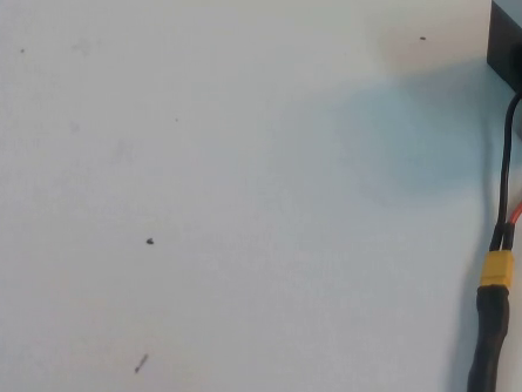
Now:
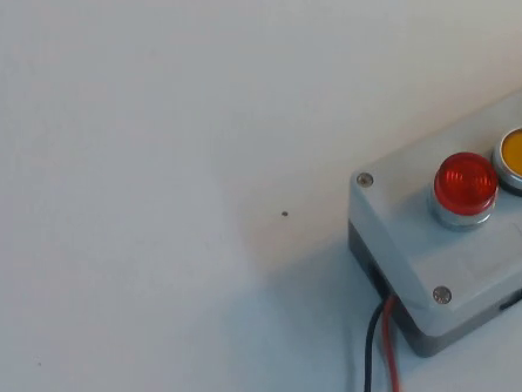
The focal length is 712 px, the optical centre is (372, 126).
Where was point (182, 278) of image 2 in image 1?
[319, 74]
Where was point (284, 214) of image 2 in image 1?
[422, 38]
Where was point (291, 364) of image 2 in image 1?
[423, 137]
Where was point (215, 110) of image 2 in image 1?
out of view
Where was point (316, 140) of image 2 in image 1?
out of view
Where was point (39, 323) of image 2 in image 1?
[180, 91]
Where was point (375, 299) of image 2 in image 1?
[513, 101]
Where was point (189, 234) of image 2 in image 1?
[328, 47]
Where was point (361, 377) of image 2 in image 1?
[497, 152]
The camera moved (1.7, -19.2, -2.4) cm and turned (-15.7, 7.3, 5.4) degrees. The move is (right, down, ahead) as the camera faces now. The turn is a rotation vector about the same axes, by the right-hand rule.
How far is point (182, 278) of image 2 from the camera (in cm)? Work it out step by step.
Match in image 1: (319, 74)
Lens distortion: small
With the camera's turn undone = (319, 74) rotated by (15.7, -7.3, -5.4) degrees = (205, -124)
Shift in y = -124 − 278 = -402 px
Pixels from centre = -124 − 126 = -250 px
Depth = (focal length × move down − pixels from centre × move ahead) / shift = (712 × (-19.2) − (-250) × (-2.4)) / (-402) = (-13670.4 − 600) / (-402) = -14270.4 / (-402) = 35.5 cm
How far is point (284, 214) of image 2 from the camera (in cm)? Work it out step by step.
Match in image 1: (422, 38)
Lens distortion: small
With the camera's turn undone = (422, 38) rotated by (15.7, -7.3, -5.4) degrees = (312, -173)
Shift in y = -173 − 214 = -387 px
Pixels from centre = -173 − 126 = -299 px
Depth = (focal length × move down − pixels from centre × move ahead) / shift = (712 × (-19.2) − (-299) × (-2.4)) / (-387) = (-13670.4 − 717.6) / (-387) = -14388 / (-387) = 37.2 cm
